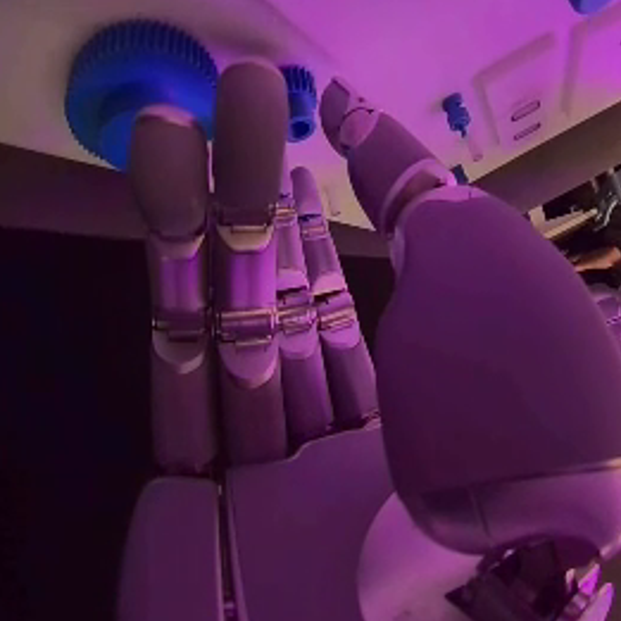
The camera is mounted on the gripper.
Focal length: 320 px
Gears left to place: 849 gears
<question>Please estimate how far the spot at pixel <367, 44> lies from the blue gear at pixel <132, 91>.</question>
<answer>The real-world distance between the spot at pixel <367, 44> and the blue gear at pixel <132, 91> is approximately 86mm.</answer>
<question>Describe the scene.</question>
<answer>A jointed robotic hand reaches toward a pale surface under purple-pink lighting. Blue toothed parts and a small blue peg-like piece are on the surface, and the area below it is dark.</answer>
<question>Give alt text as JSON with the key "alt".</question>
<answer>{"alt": "A robotic hand near blue gears on a pale surface in purple light"}</answer>
<question>Estimate the distance from the camera to the blue gear at pixel <132, 91>.</question>
<answer>The blue gear at pixel <132, 91> appears at a camera distance of 88mm.</answer>
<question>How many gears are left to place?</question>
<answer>There are 849 gears left to place.</answer>
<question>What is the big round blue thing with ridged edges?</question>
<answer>It is a blue gear with teeth around its rim.</answer>
